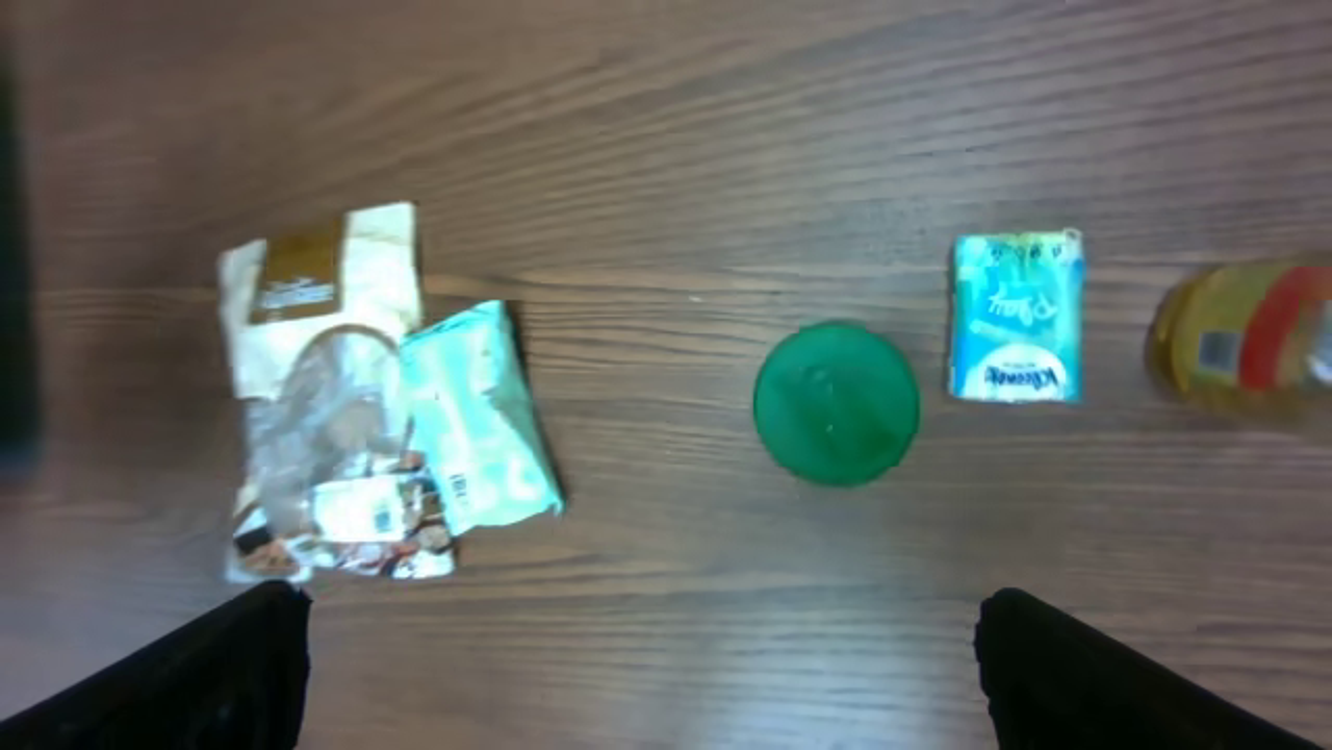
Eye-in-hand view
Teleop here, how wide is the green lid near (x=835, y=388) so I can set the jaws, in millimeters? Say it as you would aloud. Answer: sixty-three millimetres
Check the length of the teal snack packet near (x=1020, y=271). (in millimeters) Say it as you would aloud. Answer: seventy-four millimetres
